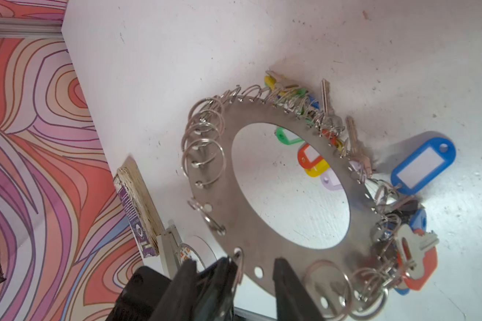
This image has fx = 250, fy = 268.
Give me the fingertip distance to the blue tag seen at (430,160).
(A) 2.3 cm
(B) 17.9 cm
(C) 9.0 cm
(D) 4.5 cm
B
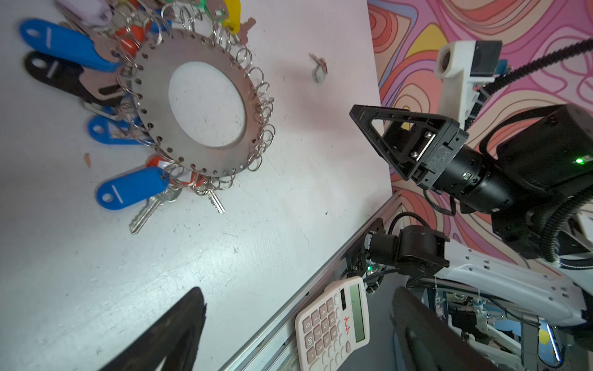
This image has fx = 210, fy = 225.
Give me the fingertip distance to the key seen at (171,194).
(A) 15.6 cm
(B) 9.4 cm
A
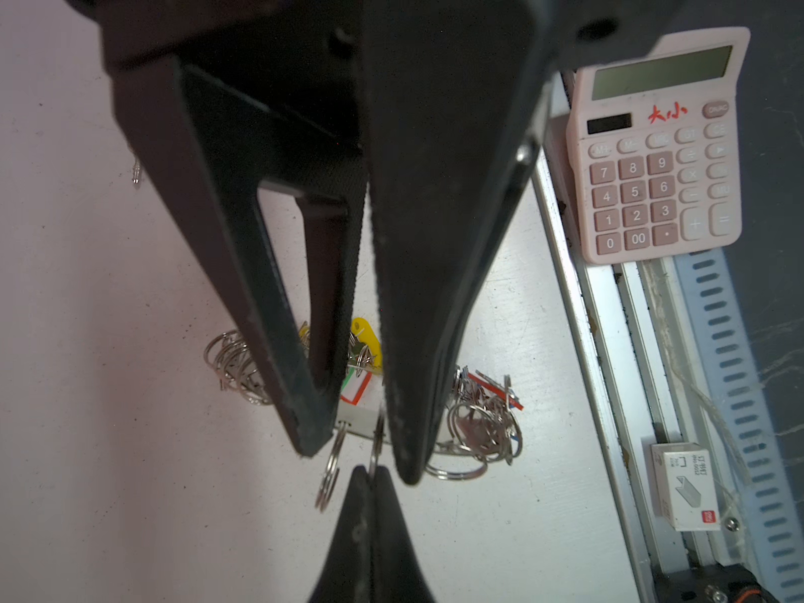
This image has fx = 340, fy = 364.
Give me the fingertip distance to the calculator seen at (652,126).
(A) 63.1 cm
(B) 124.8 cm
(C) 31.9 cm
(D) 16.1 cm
C
